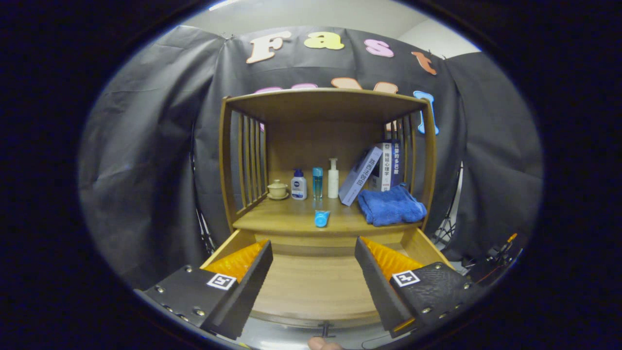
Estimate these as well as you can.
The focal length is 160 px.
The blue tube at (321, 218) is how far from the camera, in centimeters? 37.8 centimeters.
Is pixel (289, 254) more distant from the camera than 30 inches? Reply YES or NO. NO.
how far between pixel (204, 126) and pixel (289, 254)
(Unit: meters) 0.738 meters.
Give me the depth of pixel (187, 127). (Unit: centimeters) 53.4 centimeters.
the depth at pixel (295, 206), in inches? 21.4 inches.
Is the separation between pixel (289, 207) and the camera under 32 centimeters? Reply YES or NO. NO.
